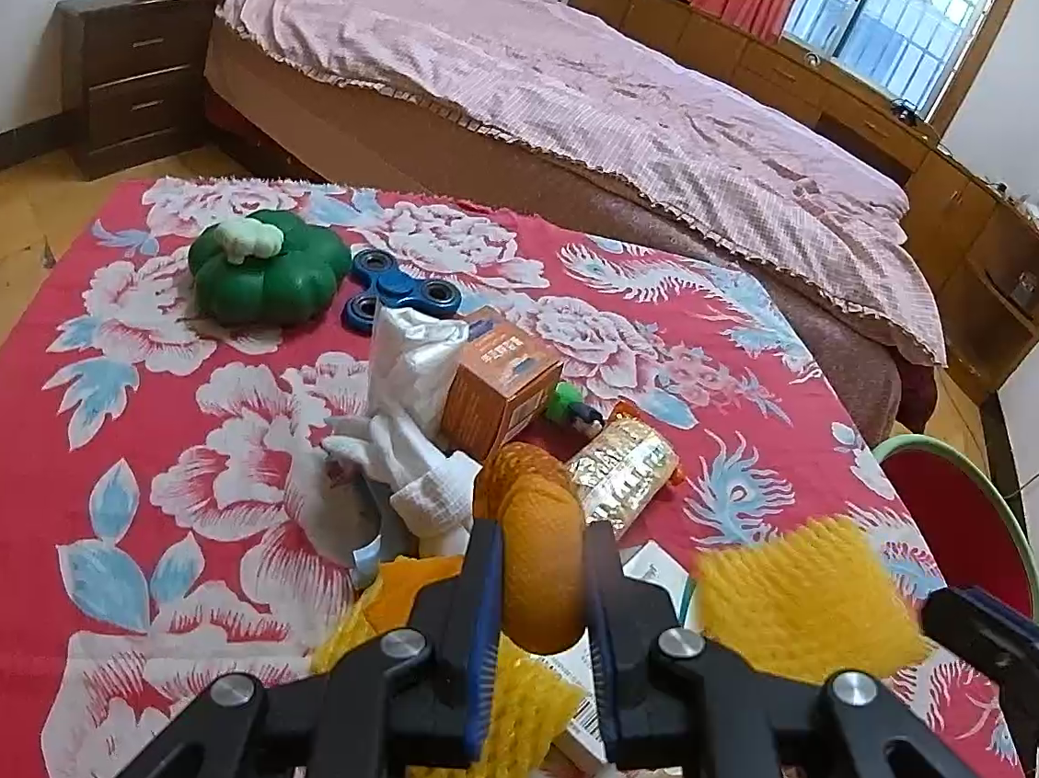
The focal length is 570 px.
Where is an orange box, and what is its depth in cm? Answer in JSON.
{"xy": [508, 374], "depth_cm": 23.9}
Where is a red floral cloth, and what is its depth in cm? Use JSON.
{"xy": [144, 528], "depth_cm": 17.5}
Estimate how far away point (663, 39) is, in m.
2.761
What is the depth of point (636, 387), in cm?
33.6
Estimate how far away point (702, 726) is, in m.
0.062
